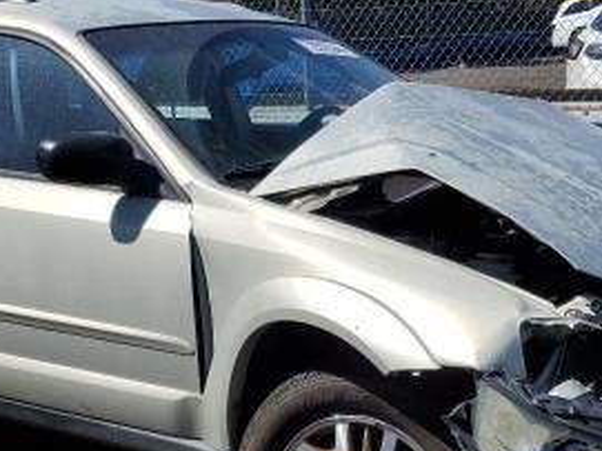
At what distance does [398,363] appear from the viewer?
324cm

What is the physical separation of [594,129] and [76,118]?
1.70 meters

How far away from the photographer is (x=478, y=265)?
11.8ft

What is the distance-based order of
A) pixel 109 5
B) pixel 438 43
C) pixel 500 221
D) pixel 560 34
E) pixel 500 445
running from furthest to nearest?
pixel 560 34 → pixel 438 43 → pixel 109 5 → pixel 500 221 → pixel 500 445

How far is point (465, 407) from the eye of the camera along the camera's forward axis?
10.2ft

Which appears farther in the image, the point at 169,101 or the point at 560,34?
the point at 560,34

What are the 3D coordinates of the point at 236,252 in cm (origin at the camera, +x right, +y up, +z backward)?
(-19, -8, -377)

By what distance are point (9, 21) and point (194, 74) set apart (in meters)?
0.68

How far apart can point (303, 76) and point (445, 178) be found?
1.44 meters

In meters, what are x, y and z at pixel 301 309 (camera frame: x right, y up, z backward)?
(0.00, -0.23, -3.54)

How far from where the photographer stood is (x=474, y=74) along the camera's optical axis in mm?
10230

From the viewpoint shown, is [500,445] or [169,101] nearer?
[500,445]

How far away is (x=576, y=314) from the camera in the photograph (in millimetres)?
3174

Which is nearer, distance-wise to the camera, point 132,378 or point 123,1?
point 132,378

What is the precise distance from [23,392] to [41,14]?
130 centimetres

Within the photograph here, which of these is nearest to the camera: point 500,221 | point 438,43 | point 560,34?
point 500,221

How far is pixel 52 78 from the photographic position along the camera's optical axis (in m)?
4.40

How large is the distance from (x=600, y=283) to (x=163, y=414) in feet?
4.64

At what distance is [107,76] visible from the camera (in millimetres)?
4231

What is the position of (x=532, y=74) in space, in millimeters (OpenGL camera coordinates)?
(1810, 1176, -10387)

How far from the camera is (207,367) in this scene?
3.88 meters

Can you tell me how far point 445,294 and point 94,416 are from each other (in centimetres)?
145

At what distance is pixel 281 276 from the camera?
3.64 meters
